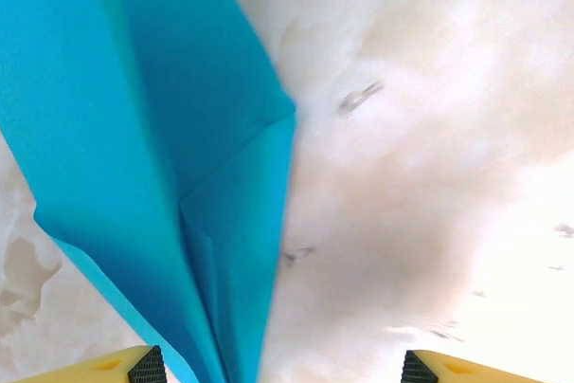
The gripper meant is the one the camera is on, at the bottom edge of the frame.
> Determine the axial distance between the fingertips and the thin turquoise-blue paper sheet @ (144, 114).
~0.067 meters
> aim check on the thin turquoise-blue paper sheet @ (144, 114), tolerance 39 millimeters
No
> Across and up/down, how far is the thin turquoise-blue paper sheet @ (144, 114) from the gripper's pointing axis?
0.049 meters to the left, 0.051 meters up
